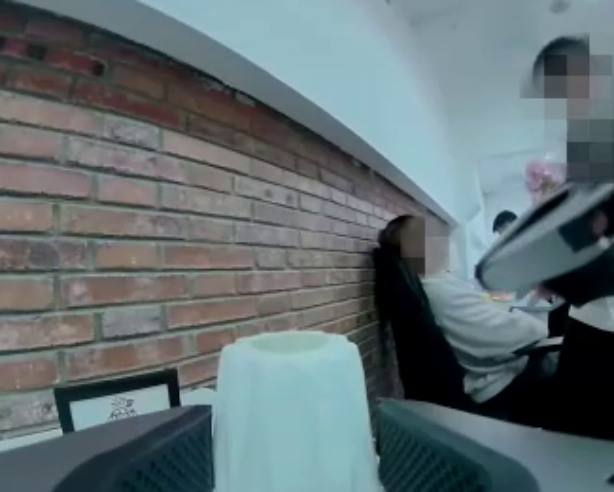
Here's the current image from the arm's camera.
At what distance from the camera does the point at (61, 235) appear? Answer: about 361 millimeters
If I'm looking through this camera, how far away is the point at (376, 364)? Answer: about 1183 millimeters
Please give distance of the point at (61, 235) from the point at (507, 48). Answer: about 3778 millimeters
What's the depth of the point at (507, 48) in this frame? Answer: about 2343 millimeters
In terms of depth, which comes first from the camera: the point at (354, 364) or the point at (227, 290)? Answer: the point at (354, 364)
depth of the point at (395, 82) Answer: about 1364 millimeters
